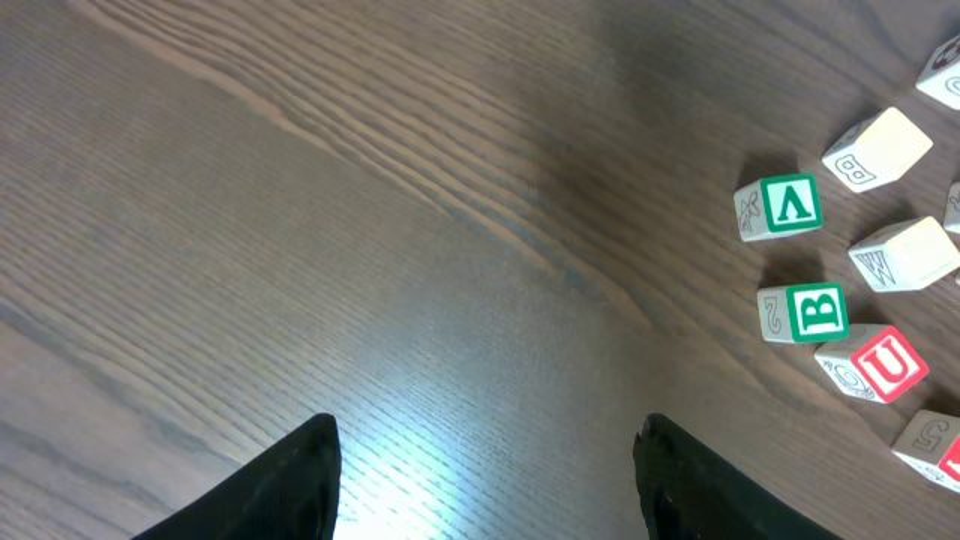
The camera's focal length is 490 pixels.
### how much left or right till im lined up with the red-faced cube at (875, 366)
Answer in a sentence.
In the left-right direction, the red-faced cube at (875, 366) is displaced from the claw by 20.4 cm to the right.

### What's the camera's distance to the red-faced cube at (875, 366)? Answer in a sentence.
Measured from the camera, the red-faced cube at (875, 366) is 25.0 cm away.

